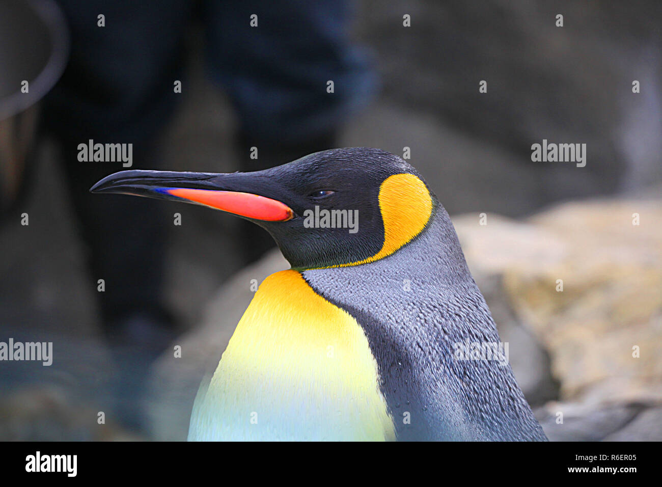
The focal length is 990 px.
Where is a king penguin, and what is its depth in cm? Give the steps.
Pixel: (349, 310)
Endpoints: (123, 171), (544, 439)
Apparent span = √((544 - 123)² + (439 - 171)²) = 499 px
Real span ≈ 32.0 cm
Depth = focal length × real span / apparent span = 990 × 32.0 / 499 = 63.5 cm
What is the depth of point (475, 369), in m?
0.63
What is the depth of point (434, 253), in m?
0.64
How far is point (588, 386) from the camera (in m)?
0.90
